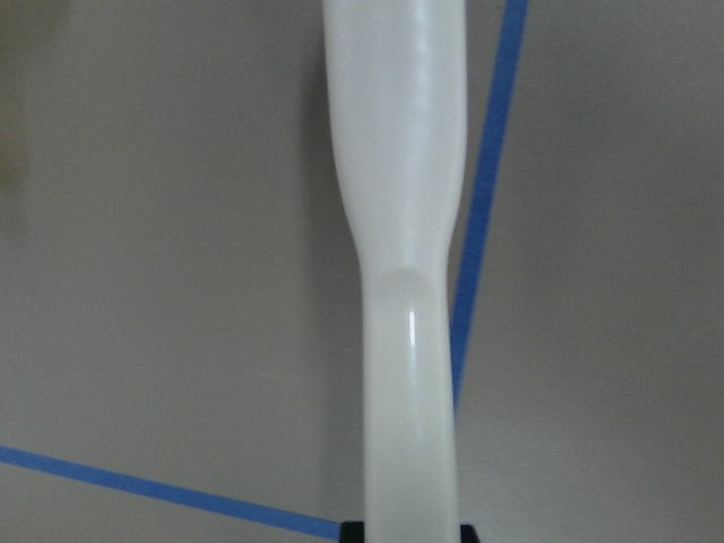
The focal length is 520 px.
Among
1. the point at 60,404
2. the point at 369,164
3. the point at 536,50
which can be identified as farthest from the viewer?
the point at 60,404

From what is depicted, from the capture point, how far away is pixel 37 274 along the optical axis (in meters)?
0.29

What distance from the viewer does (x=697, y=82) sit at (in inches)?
9.03

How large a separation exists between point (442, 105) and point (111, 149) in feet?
0.68

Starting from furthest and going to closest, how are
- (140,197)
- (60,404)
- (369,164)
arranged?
(60,404)
(140,197)
(369,164)

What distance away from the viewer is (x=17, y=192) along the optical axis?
282 millimetres

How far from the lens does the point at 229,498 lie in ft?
0.95

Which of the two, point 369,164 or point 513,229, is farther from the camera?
point 513,229

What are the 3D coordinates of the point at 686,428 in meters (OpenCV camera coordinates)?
(0.156, 0.076, 0.251)

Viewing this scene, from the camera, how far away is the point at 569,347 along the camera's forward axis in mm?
254

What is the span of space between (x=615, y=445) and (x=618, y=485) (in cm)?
2.2

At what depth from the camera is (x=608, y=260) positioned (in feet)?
0.81

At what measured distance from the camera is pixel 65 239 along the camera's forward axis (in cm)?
28.2

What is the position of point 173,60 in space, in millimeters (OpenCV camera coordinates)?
(-94, -104, 260)

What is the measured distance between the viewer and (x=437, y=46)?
5.20 inches

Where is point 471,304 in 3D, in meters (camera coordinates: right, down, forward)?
(0.053, 0.017, 0.256)

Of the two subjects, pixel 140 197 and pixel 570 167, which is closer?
pixel 570 167

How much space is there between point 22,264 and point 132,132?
0.10m

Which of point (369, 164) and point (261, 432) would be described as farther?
point (261, 432)

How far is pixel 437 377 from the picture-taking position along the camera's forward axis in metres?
0.13

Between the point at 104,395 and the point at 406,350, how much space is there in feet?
0.76

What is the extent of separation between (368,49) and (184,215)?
171mm

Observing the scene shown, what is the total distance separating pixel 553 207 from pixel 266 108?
0.15 metres
